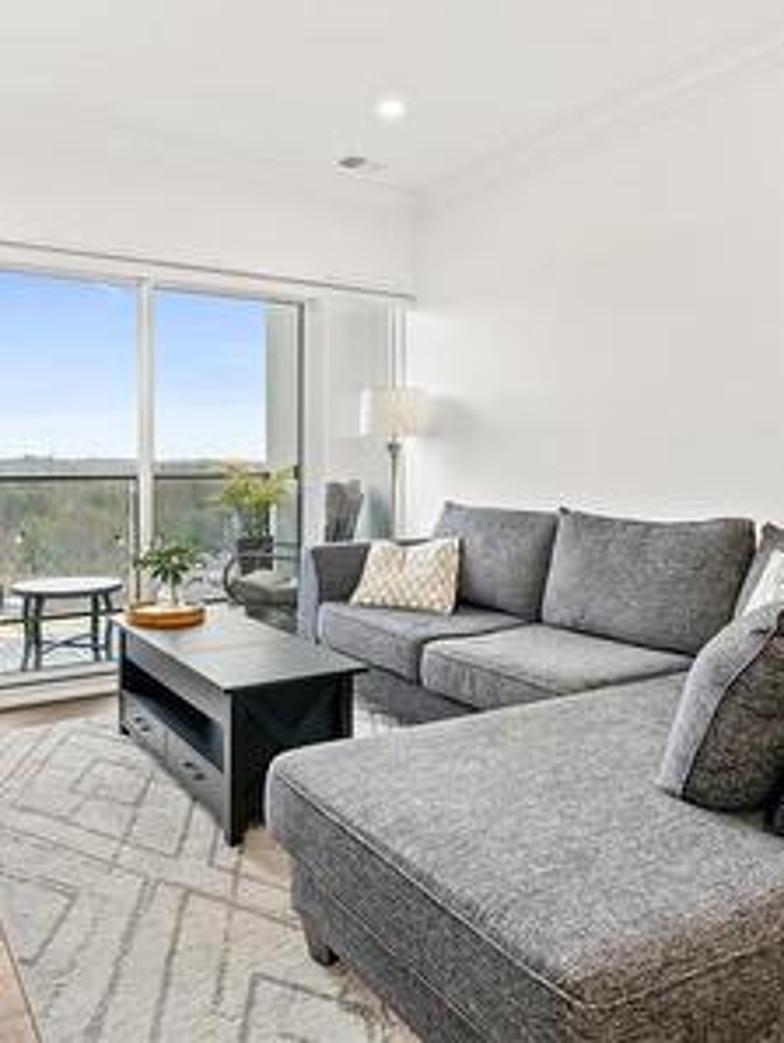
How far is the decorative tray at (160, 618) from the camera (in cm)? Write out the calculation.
Endpoints: (124, 616), (205, 618)
Physical size ≈ 32.6 cm
Size in pixels = √((205 − 124)² + (618 − 616)²) = 81 px
Focal length ≈ 800 px
Distance = focal length × physical size / size in pixels = 800 × 32.6 / 81 = 322.0 cm
